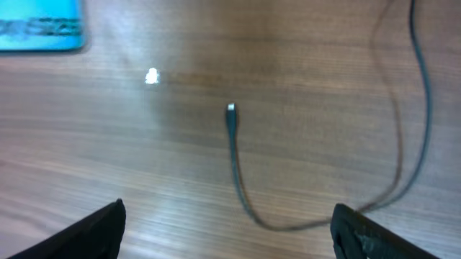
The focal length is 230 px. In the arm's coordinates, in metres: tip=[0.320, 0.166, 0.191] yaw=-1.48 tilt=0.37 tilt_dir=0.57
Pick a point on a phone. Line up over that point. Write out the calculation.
Phone: at (40, 22)
Spot straight below the gripper: (257, 141)
Error right in the image ≈ -0.304 m
Error up in the image ≈ 0.159 m
Image right, in the arm's axes = (cos(yaw), sin(yaw)) = (cos(-1.48), sin(-1.48)) = (0.091, -0.996)
Image up, in the arm's axes = (-sin(yaw), cos(yaw)) = (0.996, 0.091)
Move = error right × image right + error up × image up = -0.304 × (0.091, -0.996) + 0.159 × (0.996, 0.091) = (0.131, 0.317) m
Target = tip + move = (0.320, 0.166) + (0.131, 0.317) = (0.451, 0.483) m
Distance to move = √(0.131² + 0.317²) = 0.343 m
Lined up before moving (within 0.02 m)? 0.343 ≥ 0.02, so no
